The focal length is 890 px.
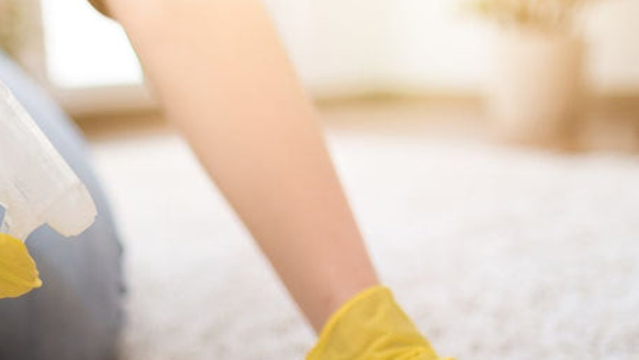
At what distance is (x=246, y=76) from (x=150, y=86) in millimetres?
81

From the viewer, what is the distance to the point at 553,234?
1.12 m

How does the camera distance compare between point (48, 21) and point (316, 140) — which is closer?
point (316, 140)

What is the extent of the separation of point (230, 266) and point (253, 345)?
0.29 m

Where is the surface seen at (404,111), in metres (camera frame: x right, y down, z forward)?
(0.24, -0.20, 2.71)

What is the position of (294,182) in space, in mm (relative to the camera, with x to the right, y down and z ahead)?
(-16, 2, 557)

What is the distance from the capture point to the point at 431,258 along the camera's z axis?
3.42 ft

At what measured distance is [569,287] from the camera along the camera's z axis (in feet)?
2.97

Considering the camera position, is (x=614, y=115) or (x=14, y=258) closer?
(x=14, y=258)

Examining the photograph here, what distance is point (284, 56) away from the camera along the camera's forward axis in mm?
599

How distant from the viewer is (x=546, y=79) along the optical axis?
1980 mm

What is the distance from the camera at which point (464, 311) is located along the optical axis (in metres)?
0.84

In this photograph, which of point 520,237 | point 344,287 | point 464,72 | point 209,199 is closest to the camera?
point 344,287

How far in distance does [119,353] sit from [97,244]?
0.10 metres

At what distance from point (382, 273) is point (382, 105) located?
1.99 m

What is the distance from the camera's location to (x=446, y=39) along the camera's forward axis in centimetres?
286

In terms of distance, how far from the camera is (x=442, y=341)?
761mm

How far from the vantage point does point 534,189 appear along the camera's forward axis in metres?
1.40

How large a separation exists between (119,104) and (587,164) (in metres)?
1.48

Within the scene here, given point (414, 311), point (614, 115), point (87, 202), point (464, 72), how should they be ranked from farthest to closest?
point (464, 72) → point (614, 115) → point (414, 311) → point (87, 202)

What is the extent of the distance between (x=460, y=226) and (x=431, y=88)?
5.92ft

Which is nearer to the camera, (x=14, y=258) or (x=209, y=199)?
(x=14, y=258)

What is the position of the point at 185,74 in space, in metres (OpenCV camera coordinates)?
(-0.09, -0.07, 0.57)
